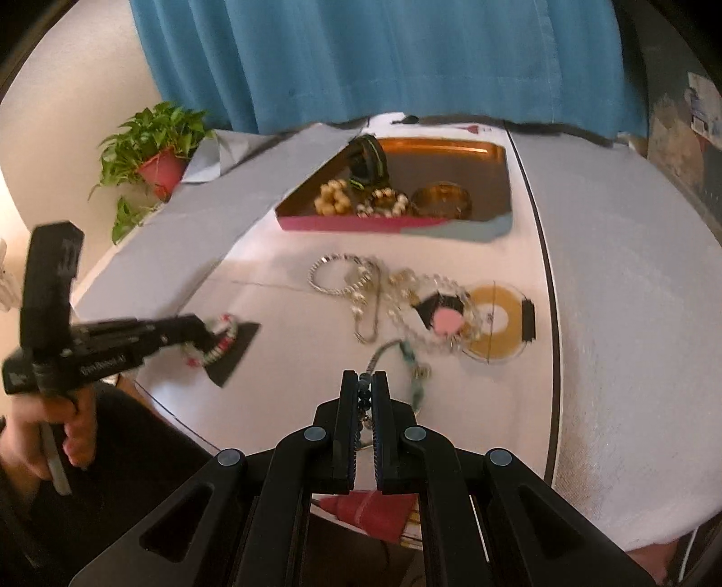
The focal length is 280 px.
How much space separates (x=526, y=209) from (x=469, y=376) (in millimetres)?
192

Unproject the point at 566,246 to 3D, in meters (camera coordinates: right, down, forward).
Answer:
(0.174, -0.050, 0.185)

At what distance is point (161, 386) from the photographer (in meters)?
0.180

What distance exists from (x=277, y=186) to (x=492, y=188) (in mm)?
316

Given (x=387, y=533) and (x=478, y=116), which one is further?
(x=478, y=116)

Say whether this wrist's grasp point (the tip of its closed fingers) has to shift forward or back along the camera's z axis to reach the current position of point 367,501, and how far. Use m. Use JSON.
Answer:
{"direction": "back", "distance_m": 0.022}

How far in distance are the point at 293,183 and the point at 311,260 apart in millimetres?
217

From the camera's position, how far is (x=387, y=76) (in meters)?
0.476

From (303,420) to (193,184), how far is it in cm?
76.4

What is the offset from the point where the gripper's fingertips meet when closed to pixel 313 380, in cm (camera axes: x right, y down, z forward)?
(-3.0, 0.8, 3.1)

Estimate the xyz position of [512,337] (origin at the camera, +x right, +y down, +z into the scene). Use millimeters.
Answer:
(90, 19, 148)

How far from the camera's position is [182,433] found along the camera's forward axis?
0.150 metres

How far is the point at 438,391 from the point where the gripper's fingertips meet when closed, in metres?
0.042

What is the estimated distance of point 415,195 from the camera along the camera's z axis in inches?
10.55

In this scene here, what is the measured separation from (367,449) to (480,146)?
41.8 centimetres

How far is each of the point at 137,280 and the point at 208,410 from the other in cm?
32.1

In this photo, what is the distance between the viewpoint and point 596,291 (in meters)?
0.150

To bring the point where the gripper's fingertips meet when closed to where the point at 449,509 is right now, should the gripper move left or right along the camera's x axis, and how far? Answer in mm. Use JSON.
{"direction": "right", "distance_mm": 17}

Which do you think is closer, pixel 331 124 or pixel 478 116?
pixel 478 116

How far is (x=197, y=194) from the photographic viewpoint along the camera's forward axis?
532 millimetres

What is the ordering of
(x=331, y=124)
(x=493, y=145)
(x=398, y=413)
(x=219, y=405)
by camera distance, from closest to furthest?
(x=398, y=413) < (x=219, y=405) < (x=493, y=145) < (x=331, y=124)

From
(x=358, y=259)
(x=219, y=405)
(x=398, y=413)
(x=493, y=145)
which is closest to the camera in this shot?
(x=398, y=413)

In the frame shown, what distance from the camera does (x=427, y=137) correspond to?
435 mm

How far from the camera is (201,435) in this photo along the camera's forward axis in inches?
5.77

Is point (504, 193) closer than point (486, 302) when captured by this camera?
No

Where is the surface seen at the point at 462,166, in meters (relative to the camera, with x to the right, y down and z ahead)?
(0.134, -0.184, 0.319)

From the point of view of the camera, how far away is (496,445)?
0.112m
